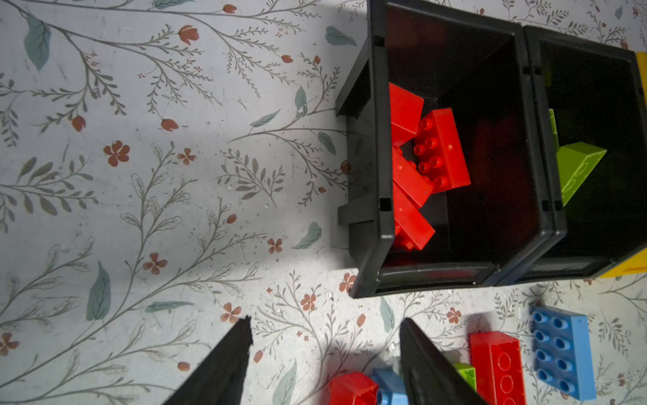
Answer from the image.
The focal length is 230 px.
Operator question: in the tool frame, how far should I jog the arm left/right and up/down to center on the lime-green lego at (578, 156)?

212 mm right, 35 mm up

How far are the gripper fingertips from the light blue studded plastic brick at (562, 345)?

247 mm

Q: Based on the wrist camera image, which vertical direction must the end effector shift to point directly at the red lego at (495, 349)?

down

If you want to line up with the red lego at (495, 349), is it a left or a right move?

right

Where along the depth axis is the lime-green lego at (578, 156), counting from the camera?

188 mm

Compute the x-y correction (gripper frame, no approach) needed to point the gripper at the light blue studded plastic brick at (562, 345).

213 mm right, 108 mm down

